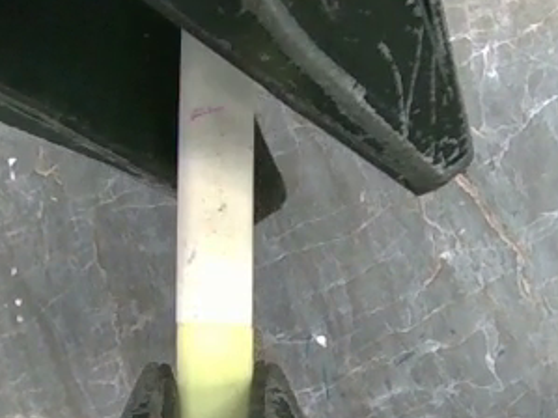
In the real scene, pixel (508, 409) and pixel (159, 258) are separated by 15.0 cm, point to point.
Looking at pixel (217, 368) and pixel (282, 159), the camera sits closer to pixel (217, 368).
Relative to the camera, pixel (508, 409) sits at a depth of 30.7 cm.
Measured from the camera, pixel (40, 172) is 34.1 cm away.
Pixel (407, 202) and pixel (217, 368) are 20.0 cm apart.
